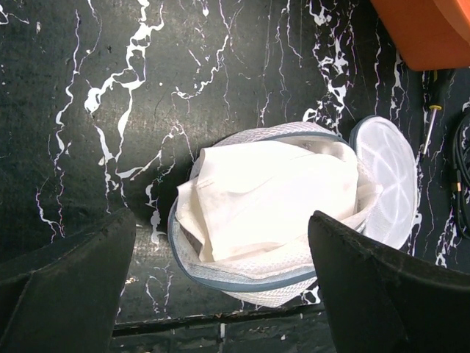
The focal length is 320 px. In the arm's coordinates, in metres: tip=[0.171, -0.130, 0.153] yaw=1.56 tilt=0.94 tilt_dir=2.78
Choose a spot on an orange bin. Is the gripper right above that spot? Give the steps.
Orange bin: at (444, 38)
Going straight down, the gripper lands at: (182, 206)
Offset right in the image ≈ 0.286 m
Offset up in the image ≈ 0.163 m
Image right, in the arm's axes = (cos(yaw), sin(yaw)) = (cos(1.56), sin(1.56)) = (0.011, 1.000)
Image up, in the arm's axes = (-sin(yaw), cos(yaw)) = (-1.000, 0.011)
Move = offset right · image right + offset up · image up = 0.286 · (0.011, 1.000) + 0.163 · (-1.000, 0.011) = (-0.160, 0.288) m
Target = tip + move = (0.171, -0.130) + (-0.160, 0.288) = (0.011, 0.158) m
Length of the move = √((-0.160)² + 0.288²) = 0.329 m
Lined up (within 0.02 m)? 0.329 ≥ 0.02, so no
